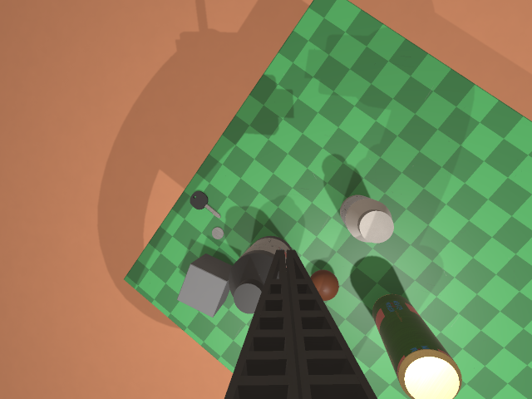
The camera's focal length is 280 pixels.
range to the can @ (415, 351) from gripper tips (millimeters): 215
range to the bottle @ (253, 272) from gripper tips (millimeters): 174
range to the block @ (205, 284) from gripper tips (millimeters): 273
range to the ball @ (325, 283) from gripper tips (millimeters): 255
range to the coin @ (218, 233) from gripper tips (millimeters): 303
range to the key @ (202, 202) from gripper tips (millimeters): 309
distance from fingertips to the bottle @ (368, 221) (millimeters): 159
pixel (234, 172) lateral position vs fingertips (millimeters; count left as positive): +50
